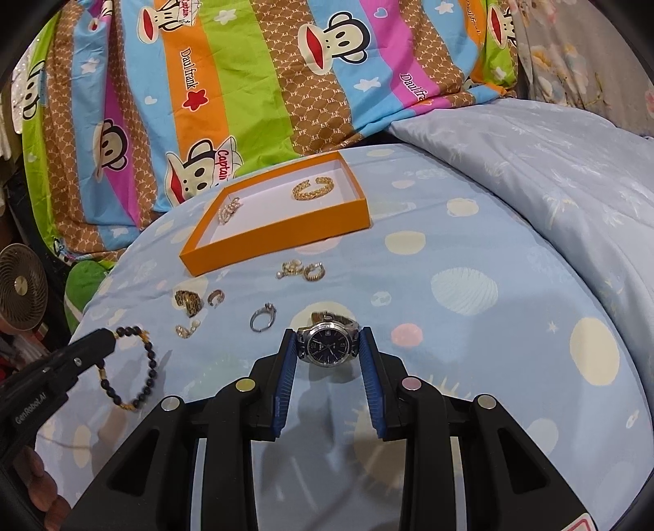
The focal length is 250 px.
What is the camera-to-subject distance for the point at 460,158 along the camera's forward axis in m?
0.28

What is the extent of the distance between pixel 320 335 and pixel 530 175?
0.27 m

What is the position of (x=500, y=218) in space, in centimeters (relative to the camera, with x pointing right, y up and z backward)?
(17.2, 5.7, -20.7)

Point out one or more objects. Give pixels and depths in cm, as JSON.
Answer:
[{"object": "silver watch", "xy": [328, 343], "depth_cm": 11.8}]

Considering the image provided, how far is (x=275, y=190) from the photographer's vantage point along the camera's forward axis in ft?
1.29

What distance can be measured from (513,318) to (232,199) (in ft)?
1.41

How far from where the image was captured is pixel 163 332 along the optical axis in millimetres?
210

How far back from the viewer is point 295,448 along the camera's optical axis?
0.11 metres

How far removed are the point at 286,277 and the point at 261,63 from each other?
0.61m

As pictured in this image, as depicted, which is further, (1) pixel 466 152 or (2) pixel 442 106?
(2) pixel 442 106

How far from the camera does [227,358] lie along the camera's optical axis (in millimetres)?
171

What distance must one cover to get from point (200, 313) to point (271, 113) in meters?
0.50

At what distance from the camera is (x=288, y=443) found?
0.384ft

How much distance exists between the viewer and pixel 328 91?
484 mm

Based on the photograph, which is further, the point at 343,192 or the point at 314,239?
the point at 343,192

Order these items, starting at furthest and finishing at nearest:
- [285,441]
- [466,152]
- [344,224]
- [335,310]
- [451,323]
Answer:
[466,152] > [344,224] > [335,310] > [451,323] > [285,441]

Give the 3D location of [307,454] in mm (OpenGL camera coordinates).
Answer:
(-11, -96, -110)

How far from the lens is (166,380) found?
16.6cm
